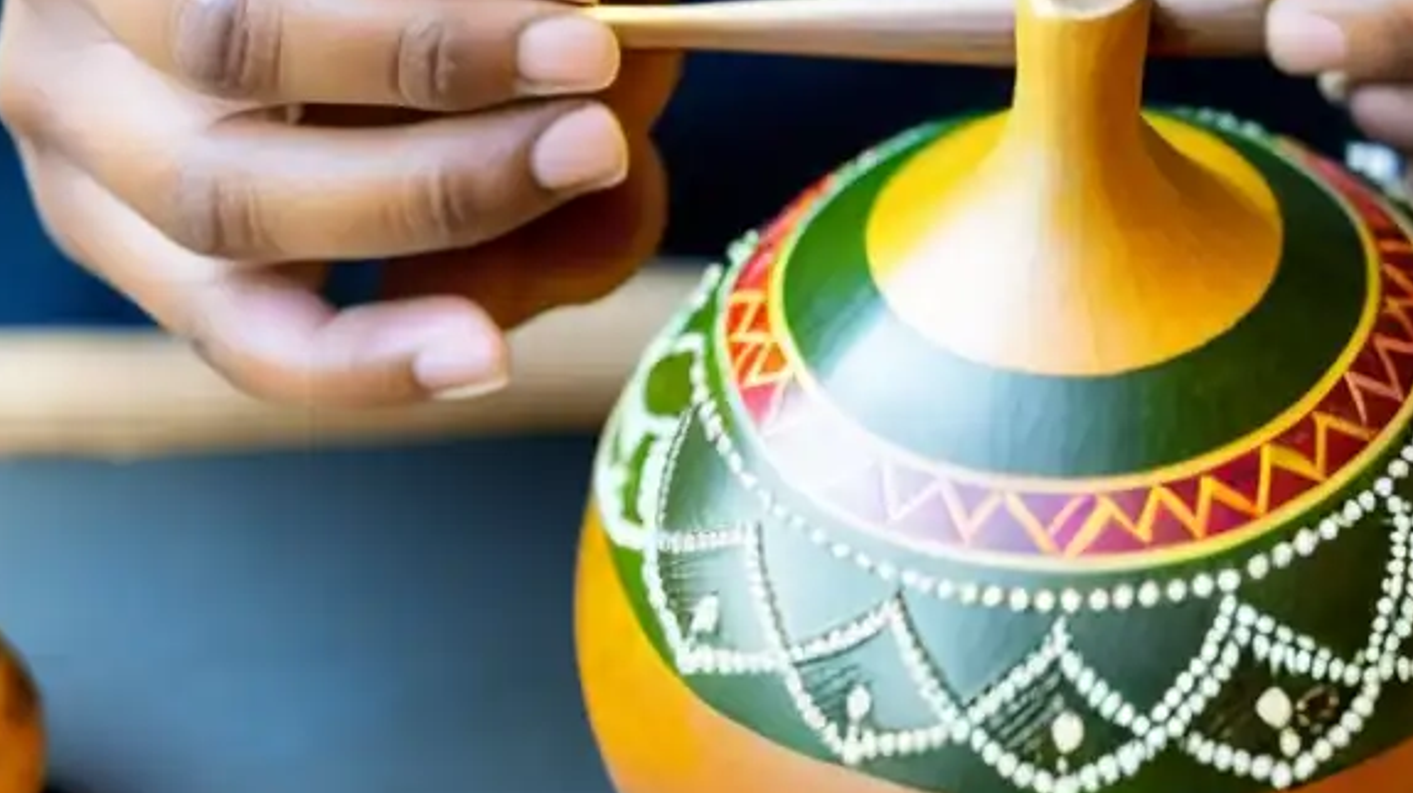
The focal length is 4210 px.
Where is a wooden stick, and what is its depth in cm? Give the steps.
Location: (934, 20)
Edges: (596, 16), (1261, 16)
Apparent size = 1261 - 596 = 665 px
Actual size ≈ 8.8 cm
Depth = focal length × actual size / apparent size = 4210 × 8.8 / 665 = 55.7 cm
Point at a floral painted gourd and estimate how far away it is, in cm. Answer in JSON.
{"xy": [1101, 584], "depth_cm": 52.3}
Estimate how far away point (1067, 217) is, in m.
0.539
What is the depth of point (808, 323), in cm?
54.9
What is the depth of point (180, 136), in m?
0.579
